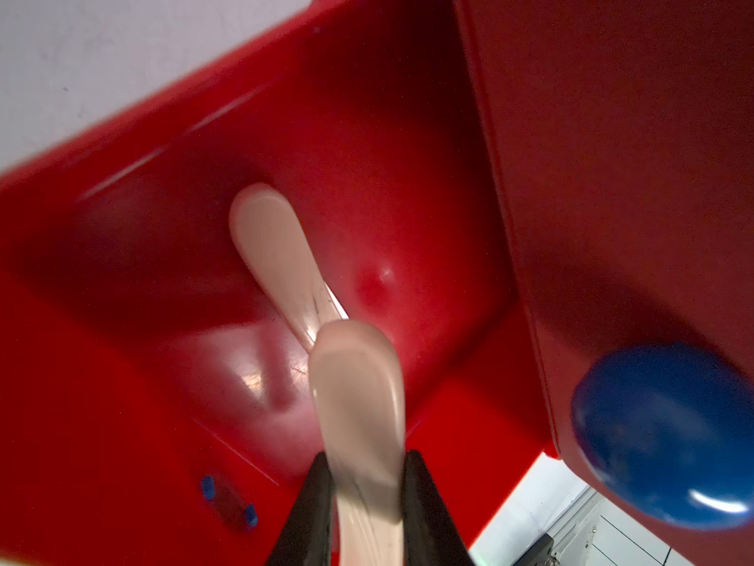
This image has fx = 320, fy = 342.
Which border of the image, left or right, is nearer to the blue ball knob at x=677, y=436?
(A) left (B) right
Answer: B
If the gripper's lateral error is its position minus the blue ball knob at x=677, y=436's, with leftward positive in the camera view, is that error negative or positive?
(A) positive (B) negative
Answer: A
